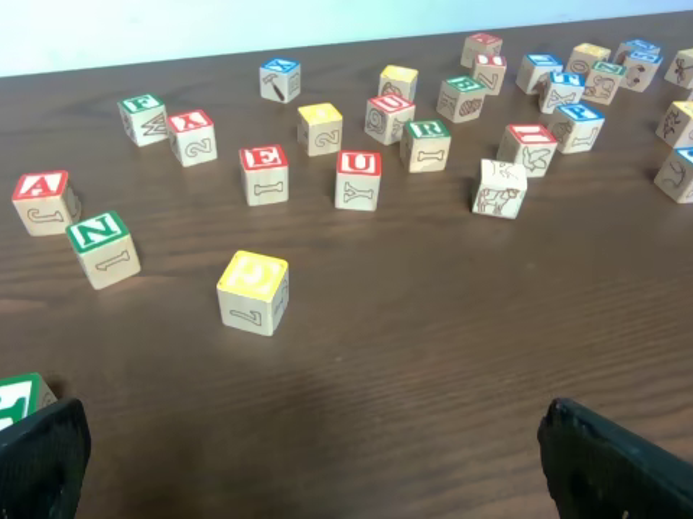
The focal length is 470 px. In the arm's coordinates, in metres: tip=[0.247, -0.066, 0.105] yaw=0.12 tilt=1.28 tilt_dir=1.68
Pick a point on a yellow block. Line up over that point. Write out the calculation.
Yellow block: at (254, 273)
Going straight down, the gripper lands: below the image
Error right in the image: about -0.027 m
Error up in the image: about 0.130 m
Image right, in the arm's axes = (cos(yaw), sin(yaw)) = (cos(0.12), sin(0.12)) = (0.993, 0.120)
Image up, in the arm's axes = (-sin(yaw), cos(yaw)) = (-0.120, 0.993)
Move = error right * image right + error up * image up = -0.027 * (0.993, 0.120) + 0.130 * (-0.120, 0.993) = (-0.042, 0.126) m
Goal = tip + move = (0.247, -0.066) + (-0.042, 0.126) = (0.205, 0.060) m
Distance to move = sqrt((-0.042)^2 + 0.126^2) = 0.133 m
Already lined up (within 0.02 m)? 0.133 >= 0.02, so no
